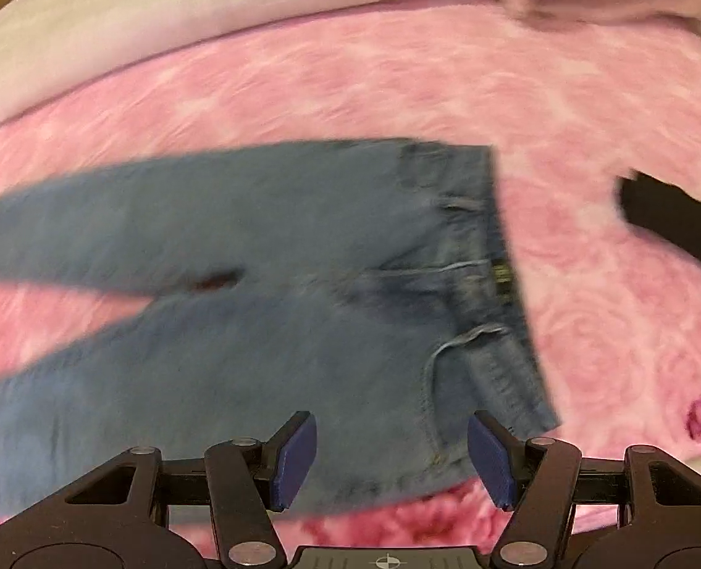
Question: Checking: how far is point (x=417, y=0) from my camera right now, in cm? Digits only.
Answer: 71.8

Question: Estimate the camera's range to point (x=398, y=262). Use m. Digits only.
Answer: 0.463

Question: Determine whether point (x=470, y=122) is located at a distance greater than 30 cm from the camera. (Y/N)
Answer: Y

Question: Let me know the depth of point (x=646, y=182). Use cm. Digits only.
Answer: 43.4

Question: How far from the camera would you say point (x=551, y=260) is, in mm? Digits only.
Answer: 452

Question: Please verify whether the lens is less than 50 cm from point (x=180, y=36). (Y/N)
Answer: N

